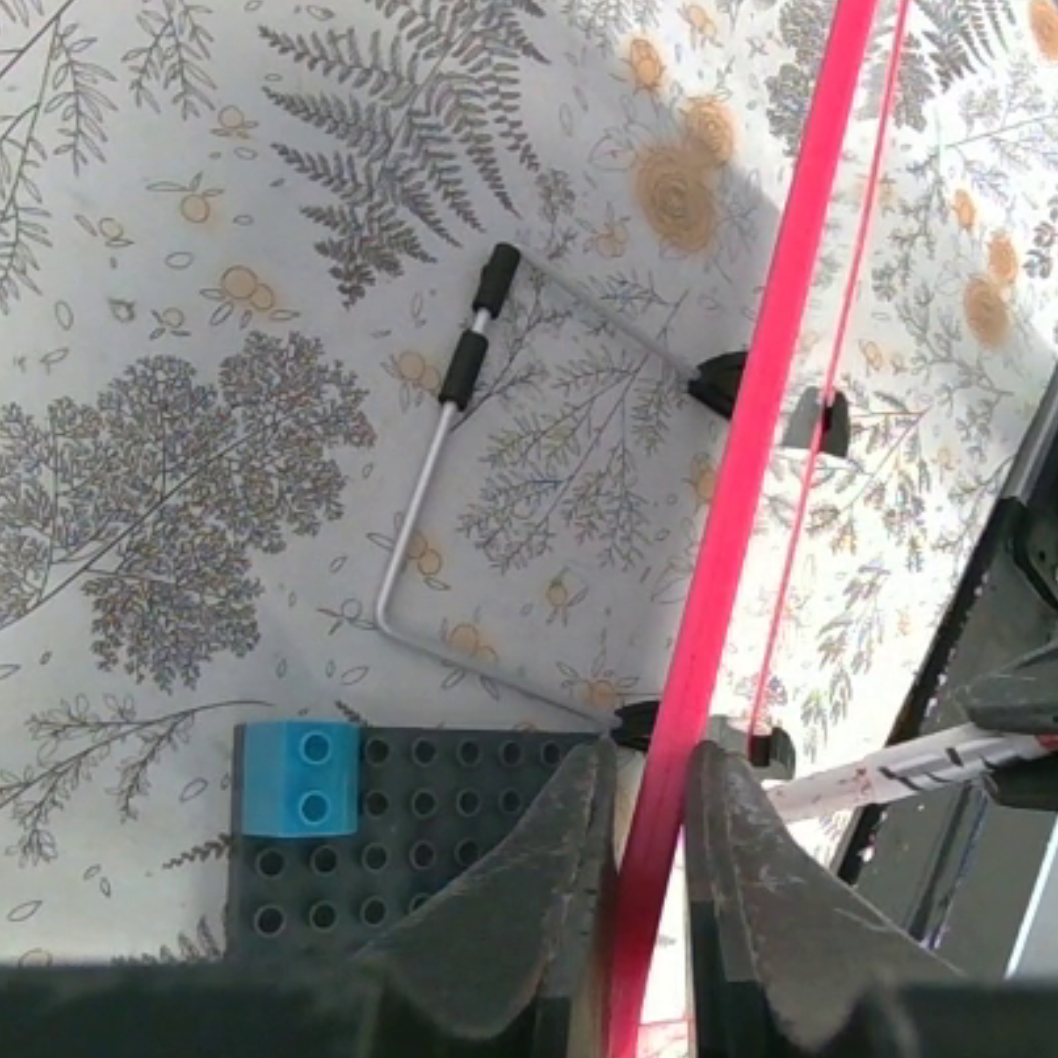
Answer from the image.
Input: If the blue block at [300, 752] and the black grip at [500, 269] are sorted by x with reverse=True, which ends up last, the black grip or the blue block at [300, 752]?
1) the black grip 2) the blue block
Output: 2
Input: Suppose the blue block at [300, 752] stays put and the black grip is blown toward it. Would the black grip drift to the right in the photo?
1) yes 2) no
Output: 2
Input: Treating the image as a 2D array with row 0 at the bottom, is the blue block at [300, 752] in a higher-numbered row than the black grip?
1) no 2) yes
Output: 1
